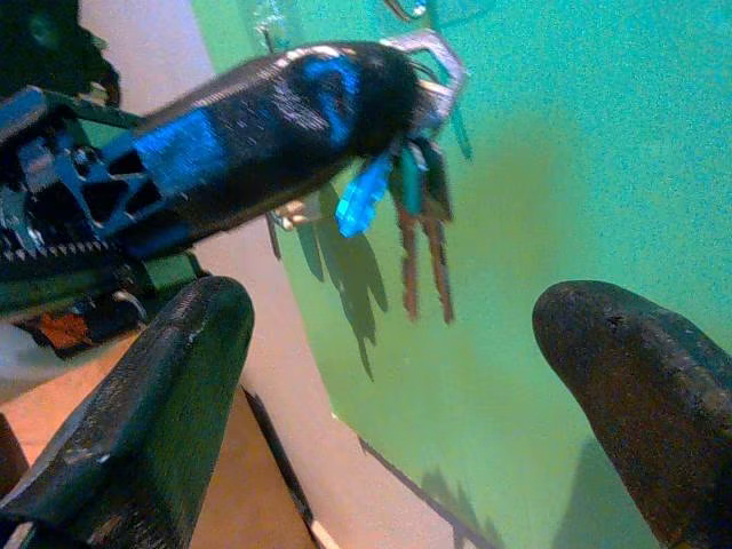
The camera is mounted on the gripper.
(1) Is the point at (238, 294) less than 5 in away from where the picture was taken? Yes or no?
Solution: yes
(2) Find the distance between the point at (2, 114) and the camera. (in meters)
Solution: 0.096 m
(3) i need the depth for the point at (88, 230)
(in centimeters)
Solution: 10.2 cm
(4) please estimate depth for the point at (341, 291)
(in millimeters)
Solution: 279 mm
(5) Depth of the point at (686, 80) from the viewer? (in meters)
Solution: 0.101 m
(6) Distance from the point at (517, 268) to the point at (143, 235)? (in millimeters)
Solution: 114 mm
